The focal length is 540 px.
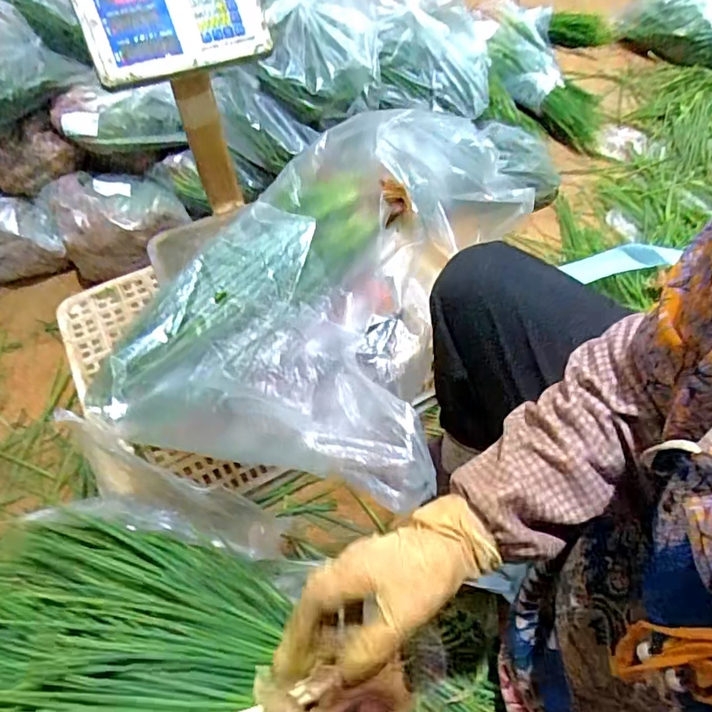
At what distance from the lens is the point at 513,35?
1.403 meters

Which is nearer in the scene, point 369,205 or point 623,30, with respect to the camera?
point 369,205

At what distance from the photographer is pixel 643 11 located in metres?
1.491

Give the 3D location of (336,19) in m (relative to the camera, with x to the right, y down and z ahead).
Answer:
(-0.038, -0.648, 1.039)

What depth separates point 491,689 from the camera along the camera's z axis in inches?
25.85

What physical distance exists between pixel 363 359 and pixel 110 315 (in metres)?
0.459

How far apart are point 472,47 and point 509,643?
1306mm

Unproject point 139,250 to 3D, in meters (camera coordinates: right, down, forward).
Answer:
(-0.421, -0.206, 1.051)

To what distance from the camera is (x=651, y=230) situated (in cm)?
114.6

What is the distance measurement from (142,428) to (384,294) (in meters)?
0.343

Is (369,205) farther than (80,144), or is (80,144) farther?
(80,144)

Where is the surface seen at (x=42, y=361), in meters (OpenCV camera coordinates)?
(-0.593, 0.011, 1.020)

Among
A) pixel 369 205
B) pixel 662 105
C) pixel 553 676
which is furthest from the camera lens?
pixel 662 105

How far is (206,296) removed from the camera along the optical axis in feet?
2.008

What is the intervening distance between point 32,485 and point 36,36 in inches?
38.33

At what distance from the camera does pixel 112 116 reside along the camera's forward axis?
1077 millimetres

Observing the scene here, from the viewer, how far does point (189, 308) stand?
0.609m

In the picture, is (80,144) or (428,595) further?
(80,144)

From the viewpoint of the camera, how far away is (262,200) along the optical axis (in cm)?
65.9

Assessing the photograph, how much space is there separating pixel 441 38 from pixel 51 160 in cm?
86.7

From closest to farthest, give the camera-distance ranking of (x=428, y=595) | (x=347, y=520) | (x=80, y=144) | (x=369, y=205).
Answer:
(x=428, y=595), (x=369, y=205), (x=347, y=520), (x=80, y=144)

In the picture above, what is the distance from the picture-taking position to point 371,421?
1.491 ft

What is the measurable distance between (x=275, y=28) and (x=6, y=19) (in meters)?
0.574
